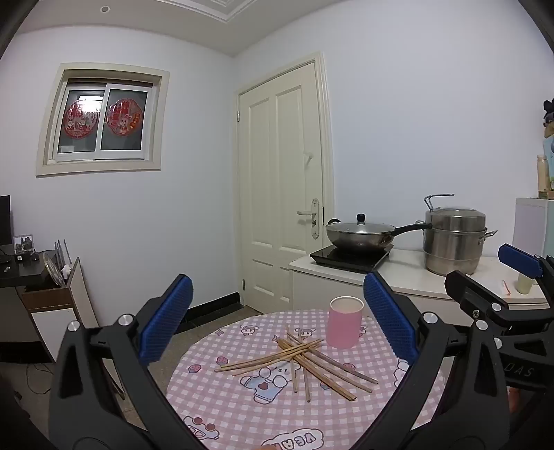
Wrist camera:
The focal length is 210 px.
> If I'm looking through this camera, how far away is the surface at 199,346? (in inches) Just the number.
16.7
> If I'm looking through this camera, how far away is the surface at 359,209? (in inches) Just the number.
45.1
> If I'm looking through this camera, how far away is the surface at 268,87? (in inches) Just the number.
60.2
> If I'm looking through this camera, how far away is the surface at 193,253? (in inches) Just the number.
65.0
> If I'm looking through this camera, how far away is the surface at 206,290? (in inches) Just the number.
68.3
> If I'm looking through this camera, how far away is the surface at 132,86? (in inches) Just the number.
47.4
